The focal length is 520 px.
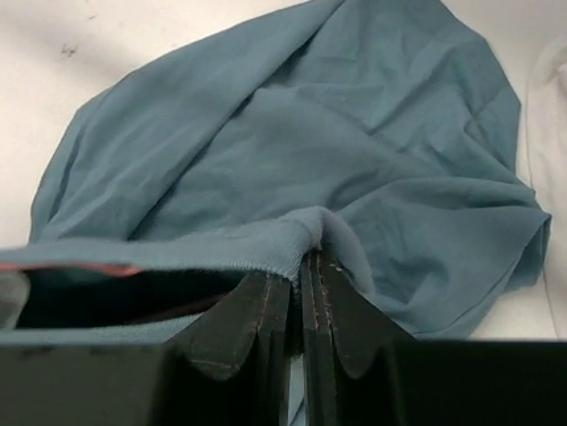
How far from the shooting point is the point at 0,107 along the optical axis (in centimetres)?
45.5

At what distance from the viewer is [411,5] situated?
1.331 ft

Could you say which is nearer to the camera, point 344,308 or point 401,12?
point 344,308

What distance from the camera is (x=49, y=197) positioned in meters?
0.41

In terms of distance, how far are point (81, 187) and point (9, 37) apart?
0.592 ft

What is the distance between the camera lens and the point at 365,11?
40.5 centimetres

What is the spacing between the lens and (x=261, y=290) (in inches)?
4.21

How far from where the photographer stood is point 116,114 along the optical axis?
0.40 m

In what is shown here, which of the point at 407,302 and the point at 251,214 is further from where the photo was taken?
the point at 251,214

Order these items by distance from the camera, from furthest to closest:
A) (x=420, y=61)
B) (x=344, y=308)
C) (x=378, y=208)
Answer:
(x=420, y=61) → (x=378, y=208) → (x=344, y=308)

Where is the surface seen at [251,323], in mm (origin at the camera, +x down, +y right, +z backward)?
(19, -5, -89)

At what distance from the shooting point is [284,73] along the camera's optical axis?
397 millimetres

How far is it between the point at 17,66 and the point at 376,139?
12.77 inches

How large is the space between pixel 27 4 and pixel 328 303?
49.4 centimetres

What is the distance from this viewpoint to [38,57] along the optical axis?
460mm

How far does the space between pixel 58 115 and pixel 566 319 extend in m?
0.42

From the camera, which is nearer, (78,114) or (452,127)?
(452,127)

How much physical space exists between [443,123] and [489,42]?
0.269ft

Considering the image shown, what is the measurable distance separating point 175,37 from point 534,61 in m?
0.29

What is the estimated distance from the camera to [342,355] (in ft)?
0.24

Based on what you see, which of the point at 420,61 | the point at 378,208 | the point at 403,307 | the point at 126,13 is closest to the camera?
the point at 403,307

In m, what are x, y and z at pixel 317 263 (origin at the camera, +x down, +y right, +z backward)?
(0.012, 0.008, -0.125)

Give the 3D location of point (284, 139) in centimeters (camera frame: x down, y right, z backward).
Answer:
(-5.3, 0.1, -37.6)
